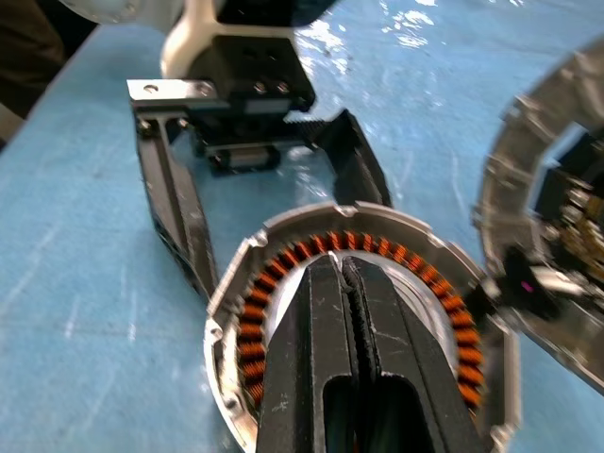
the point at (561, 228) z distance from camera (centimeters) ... 11
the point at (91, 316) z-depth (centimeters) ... 15
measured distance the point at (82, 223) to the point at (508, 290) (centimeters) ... 18
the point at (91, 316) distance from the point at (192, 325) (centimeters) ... 4
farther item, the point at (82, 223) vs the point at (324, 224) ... point at (82, 223)
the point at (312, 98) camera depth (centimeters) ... 16
